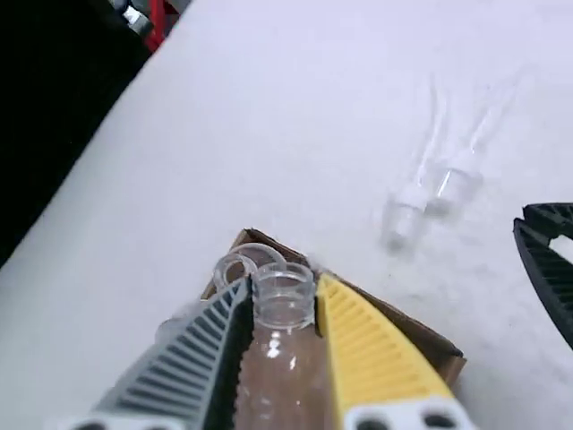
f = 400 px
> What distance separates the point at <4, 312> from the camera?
It's about 36.1 cm away.
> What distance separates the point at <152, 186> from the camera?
It's about 36.3 cm away.
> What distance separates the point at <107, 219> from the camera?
It's about 36.4 cm away.
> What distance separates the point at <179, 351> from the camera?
It's about 9.4 cm away.
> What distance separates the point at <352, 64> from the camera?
It's about 35.1 cm away.
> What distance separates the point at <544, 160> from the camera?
It's about 29.3 cm away.
